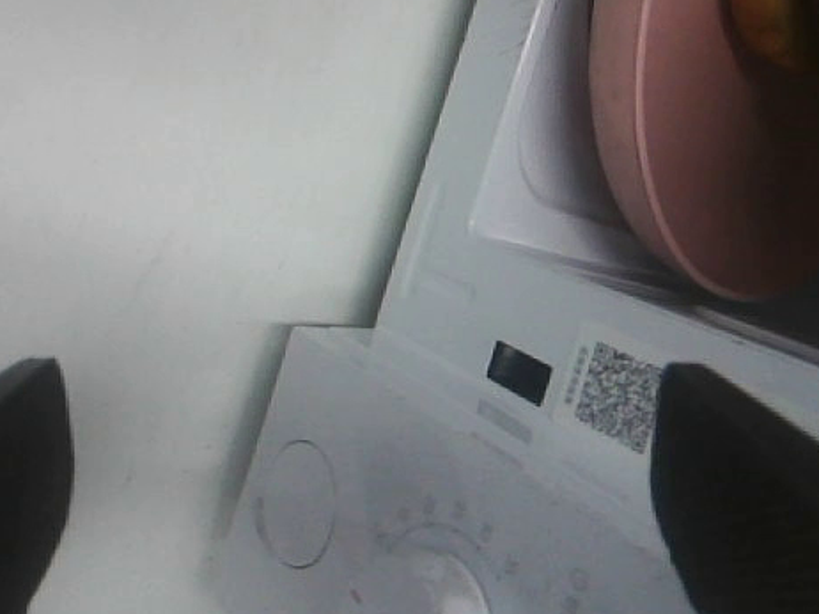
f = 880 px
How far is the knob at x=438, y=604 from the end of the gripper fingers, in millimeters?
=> 115
